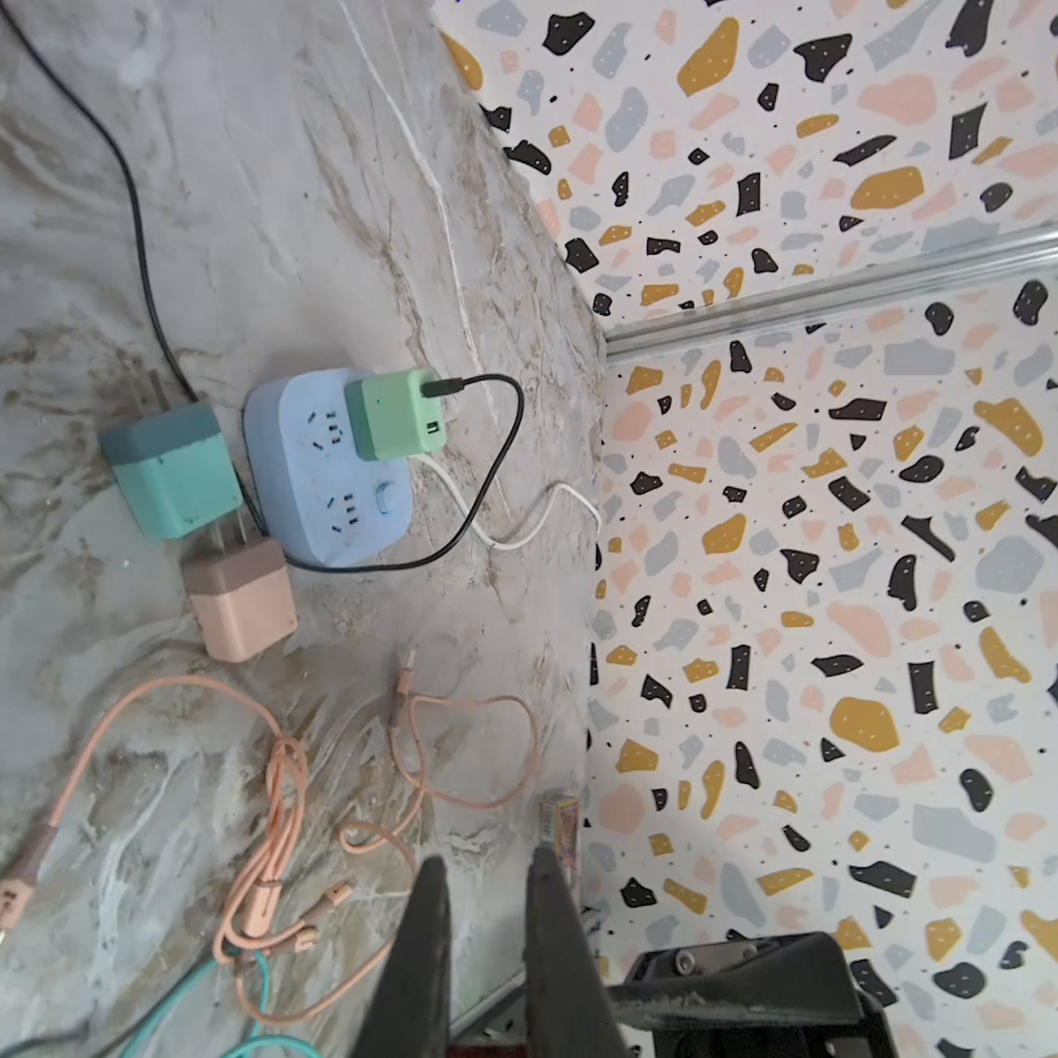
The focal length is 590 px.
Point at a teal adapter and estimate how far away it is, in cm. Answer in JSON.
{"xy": [165, 453], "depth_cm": 23.6}
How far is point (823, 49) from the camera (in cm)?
50.0
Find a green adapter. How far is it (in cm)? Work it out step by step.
Position in the image: (394, 416)
Opposite edges: (351, 423), (440, 406)
Span in pixels = √((440 - 351)² + (423 - 406)²) = 91 px
Real span ≈ 5.0 cm
Distance from the camera = focal length × real span / span in pixels = 590 × 5.0 / 91 = 32.4 cm
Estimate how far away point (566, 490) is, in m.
0.681
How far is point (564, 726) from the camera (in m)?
0.659
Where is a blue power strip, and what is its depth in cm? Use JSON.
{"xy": [336, 501], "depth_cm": 31.4}
